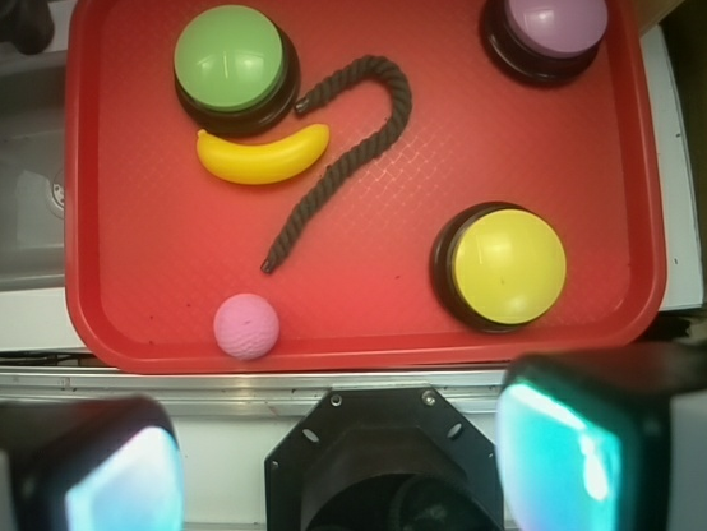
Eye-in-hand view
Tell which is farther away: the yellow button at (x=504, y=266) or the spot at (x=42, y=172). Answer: the spot at (x=42, y=172)
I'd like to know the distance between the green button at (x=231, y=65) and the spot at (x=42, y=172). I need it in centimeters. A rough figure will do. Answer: 18 cm
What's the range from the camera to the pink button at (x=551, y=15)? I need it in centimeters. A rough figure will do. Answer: 28 cm
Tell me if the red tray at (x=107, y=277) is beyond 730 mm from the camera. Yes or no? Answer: no
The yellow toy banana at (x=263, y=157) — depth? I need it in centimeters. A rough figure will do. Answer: 29 cm
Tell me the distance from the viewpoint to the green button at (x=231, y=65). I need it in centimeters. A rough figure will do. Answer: 27 cm
